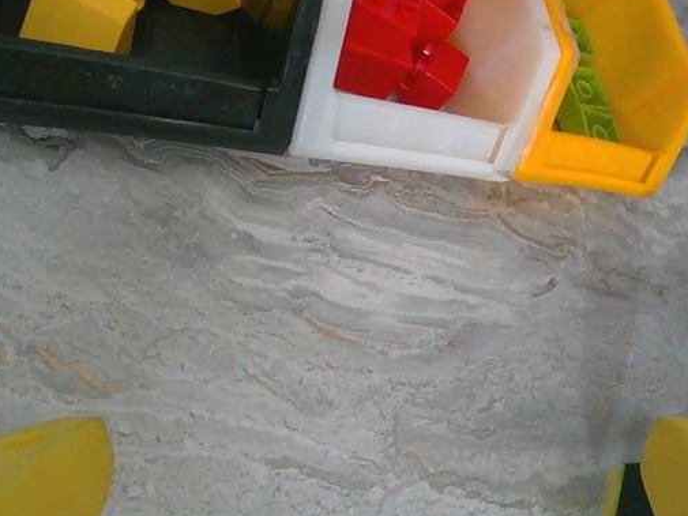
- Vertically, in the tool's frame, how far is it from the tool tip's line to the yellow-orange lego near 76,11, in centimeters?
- Up by 6.6 cm.
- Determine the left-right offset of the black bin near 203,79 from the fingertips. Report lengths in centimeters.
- Left by 6.4 cm.
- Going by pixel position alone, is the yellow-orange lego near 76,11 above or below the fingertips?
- Above.
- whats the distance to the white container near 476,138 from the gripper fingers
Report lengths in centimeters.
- 19.6 cm.
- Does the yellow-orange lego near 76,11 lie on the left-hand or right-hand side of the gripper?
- Left.
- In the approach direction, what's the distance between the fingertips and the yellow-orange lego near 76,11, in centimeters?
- 14.7 cm.
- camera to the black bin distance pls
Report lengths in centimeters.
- 19.8 cm.
